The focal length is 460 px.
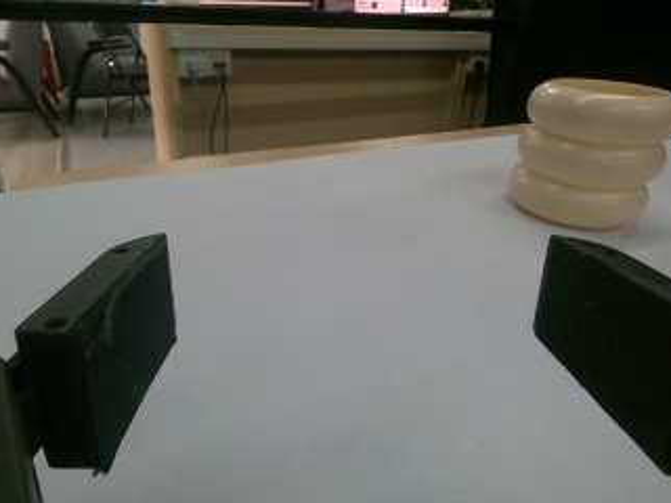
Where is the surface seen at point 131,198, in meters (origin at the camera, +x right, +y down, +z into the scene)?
(-0.165, -0.043, 0.357)

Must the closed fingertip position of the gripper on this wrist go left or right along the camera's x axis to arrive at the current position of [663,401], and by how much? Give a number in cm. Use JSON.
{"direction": "right", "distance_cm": 5.2}

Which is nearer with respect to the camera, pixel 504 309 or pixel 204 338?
pixel 204 338

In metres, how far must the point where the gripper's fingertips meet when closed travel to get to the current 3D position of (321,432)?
0.09

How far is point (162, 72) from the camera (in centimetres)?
151.2

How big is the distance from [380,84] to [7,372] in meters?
1.81

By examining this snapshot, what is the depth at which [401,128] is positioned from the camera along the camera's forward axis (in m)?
1.86

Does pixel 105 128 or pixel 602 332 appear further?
pixel 105 128

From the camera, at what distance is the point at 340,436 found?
0.571ft

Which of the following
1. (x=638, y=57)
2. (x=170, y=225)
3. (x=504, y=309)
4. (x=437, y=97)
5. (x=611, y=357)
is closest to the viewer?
(x=611, y=357)

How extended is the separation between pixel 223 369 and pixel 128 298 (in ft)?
0.43

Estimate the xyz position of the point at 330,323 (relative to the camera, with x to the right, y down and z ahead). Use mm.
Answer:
(-3, 37, 236)

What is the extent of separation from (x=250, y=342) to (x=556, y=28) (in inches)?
57.00

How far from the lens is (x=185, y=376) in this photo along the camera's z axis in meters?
0.19

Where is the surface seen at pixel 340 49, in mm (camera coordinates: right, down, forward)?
(16, -715, 1609)

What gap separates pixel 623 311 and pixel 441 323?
0.517 feet

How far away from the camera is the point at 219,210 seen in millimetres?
348

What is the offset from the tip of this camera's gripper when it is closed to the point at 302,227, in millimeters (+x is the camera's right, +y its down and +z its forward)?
(-27, -20, 222)

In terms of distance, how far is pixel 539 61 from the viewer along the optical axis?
137.8 cm

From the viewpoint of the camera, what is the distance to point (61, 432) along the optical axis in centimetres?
6.6

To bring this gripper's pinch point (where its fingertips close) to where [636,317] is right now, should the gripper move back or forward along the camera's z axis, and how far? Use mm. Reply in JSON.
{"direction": "back", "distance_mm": 28}

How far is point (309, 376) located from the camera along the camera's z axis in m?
0.20

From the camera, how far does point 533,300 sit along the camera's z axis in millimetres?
269

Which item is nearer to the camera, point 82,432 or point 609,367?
point 82,432

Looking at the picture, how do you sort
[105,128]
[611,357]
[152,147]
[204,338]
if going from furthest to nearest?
1. [105,128]
2. [152,147]
3. [204,338]
4. [611,357]

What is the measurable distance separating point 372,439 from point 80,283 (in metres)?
0.13

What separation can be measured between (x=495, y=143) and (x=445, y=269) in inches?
13.75
